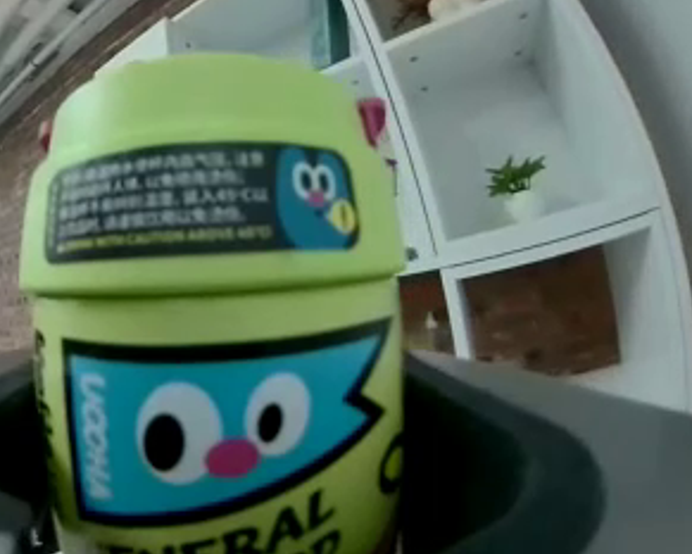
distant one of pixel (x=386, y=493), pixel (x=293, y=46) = pixel (x=293, y=46)
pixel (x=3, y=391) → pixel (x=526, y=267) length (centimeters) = 82
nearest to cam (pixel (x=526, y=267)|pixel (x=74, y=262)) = pixel (x=74, y=262)
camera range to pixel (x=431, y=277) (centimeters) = 81
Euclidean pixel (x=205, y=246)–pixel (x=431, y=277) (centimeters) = 77
